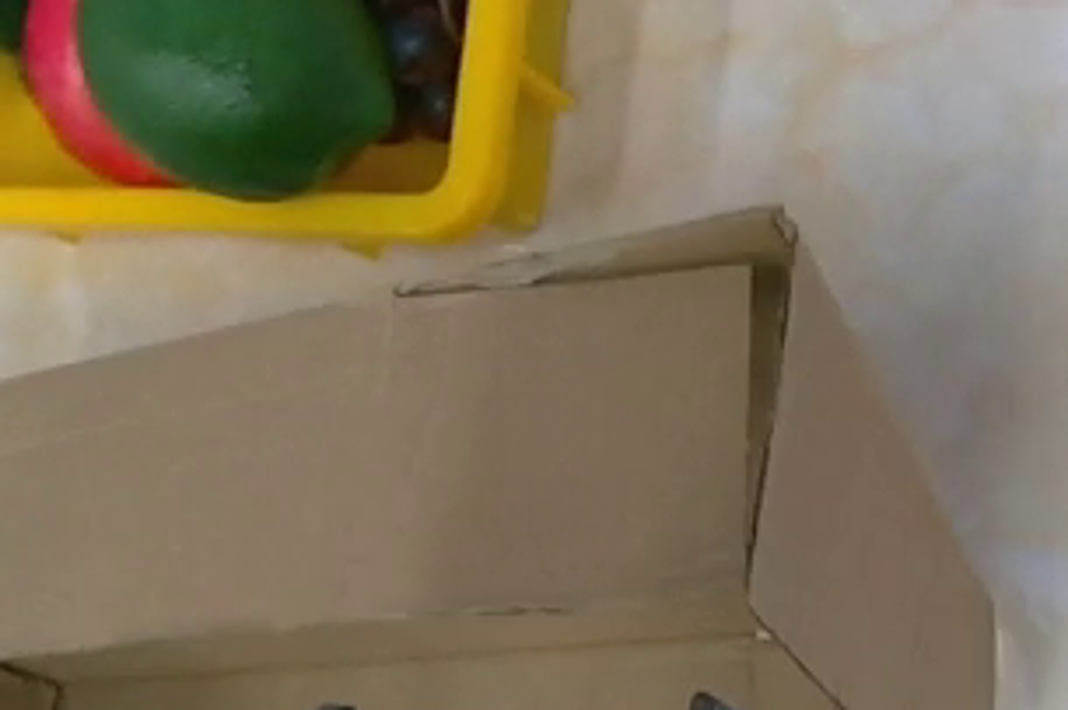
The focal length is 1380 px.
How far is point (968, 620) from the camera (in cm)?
30.8
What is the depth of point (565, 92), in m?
0.403
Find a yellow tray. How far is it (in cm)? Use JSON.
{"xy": [516, 5], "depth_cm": 34.8}
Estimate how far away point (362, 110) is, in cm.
34.1
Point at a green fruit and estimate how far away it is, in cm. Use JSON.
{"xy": [229, 50], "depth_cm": 32.4}
